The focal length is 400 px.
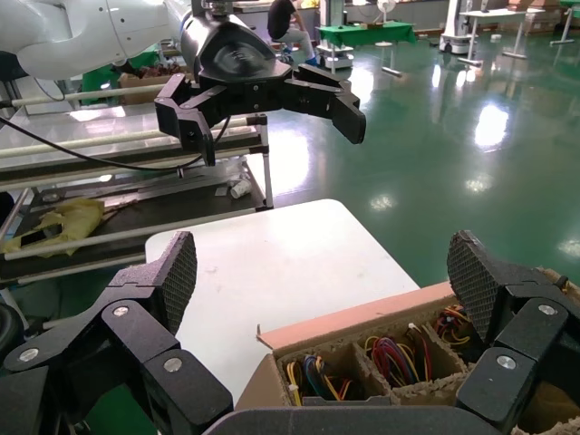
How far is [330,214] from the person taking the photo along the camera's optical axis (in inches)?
44.91

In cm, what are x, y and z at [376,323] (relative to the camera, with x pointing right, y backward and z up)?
(10.1, -45.9, -12.5)

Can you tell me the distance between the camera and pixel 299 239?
104.4cm

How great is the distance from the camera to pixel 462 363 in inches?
16.83

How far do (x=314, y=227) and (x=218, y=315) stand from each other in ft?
1.245

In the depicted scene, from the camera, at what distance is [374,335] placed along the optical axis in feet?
1.509

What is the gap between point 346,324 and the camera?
0.455 meters

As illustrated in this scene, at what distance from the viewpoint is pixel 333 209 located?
3.802 ft

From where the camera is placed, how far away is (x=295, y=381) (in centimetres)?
43.7

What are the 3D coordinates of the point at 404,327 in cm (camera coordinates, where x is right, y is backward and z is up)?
(13.7, -46.9, -13.2)

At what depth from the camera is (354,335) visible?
0.452 m

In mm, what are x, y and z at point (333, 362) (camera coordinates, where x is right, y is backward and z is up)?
(50, -447, -166)

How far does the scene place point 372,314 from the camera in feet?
1.540
